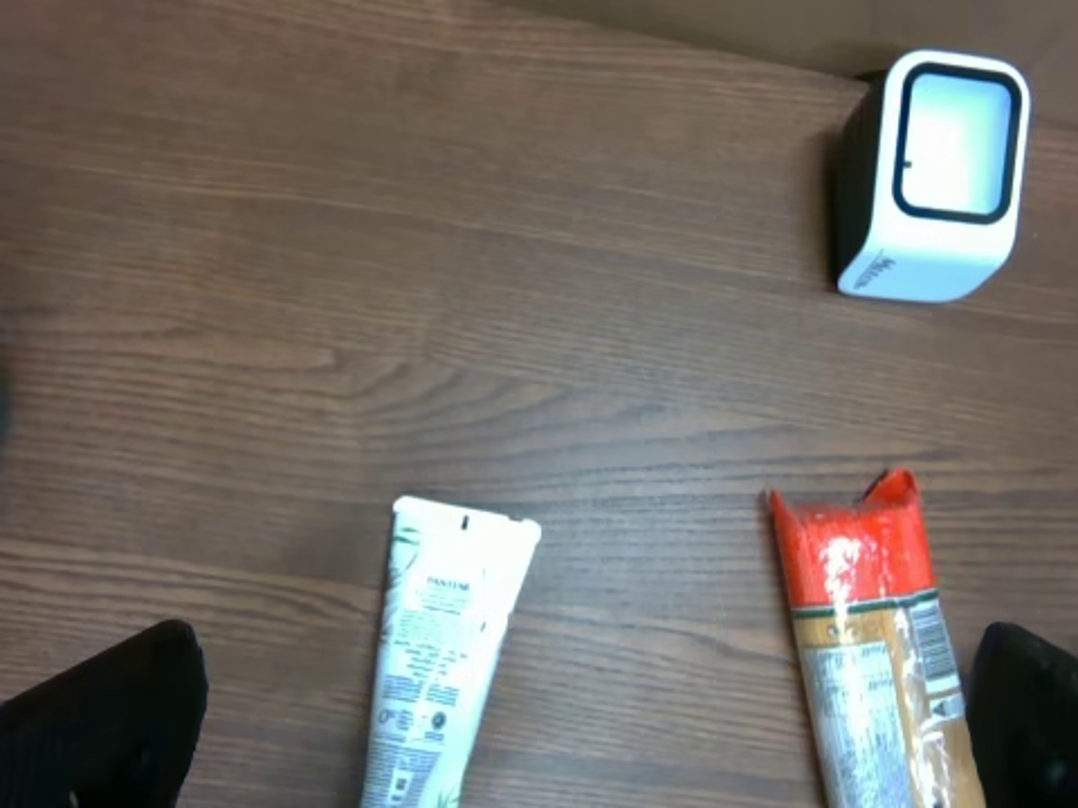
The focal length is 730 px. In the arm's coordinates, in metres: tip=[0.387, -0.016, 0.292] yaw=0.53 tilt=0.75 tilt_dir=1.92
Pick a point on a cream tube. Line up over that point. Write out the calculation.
Cream tube: pixel (461, 553)
Spot straight below the gripper: (482, 625)
Offset right in the picture ≈ -0.012 m
Offset up in the picture ≈ 0.035 m
Picture right, in the arm's axes = (cos(yaw), sin(yaw)) = (cos(0.53), sin(0.53)) = (0.863, 0.506)
Picture up, in the arm's axes = (-sin(yaw), cos(yaw)) = (-0.506, 0.863)
Move = offset right × picture right + offset up × picture up = -0.012 × (0.863, 0.506) + 0.035 × (-0.506, 0.863) = (-0.028, 0.024) m
Goal = tip + move = (0.387, -0.016) + (-0.028, 0.024) = (0.359, 0.008) m
Length of the move = √((-0.028)² + 0.024²) = 0.037 m
Lined up already (within 0.02 m)? 0.037 ≥ 0.02, so no
